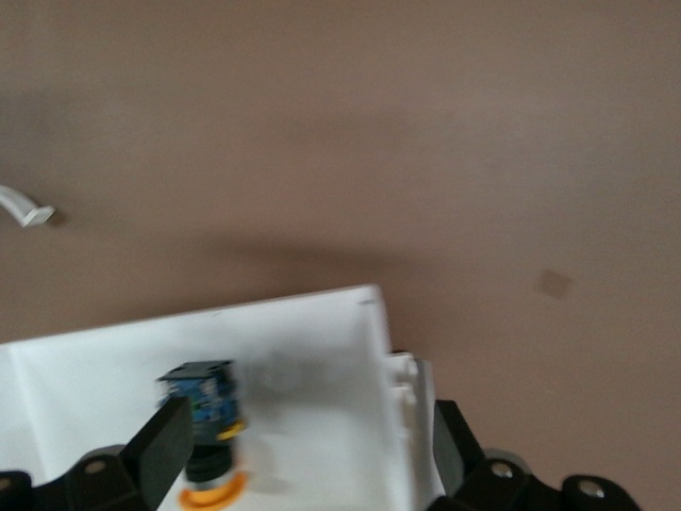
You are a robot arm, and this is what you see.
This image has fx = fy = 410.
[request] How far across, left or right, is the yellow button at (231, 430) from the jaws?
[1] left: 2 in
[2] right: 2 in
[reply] 1
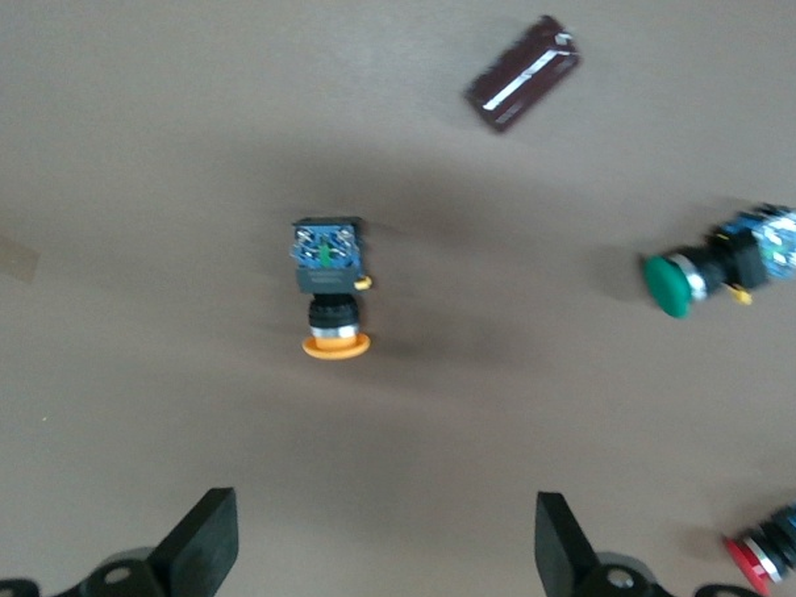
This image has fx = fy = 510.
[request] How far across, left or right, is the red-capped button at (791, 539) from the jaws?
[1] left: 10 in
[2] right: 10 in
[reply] 2
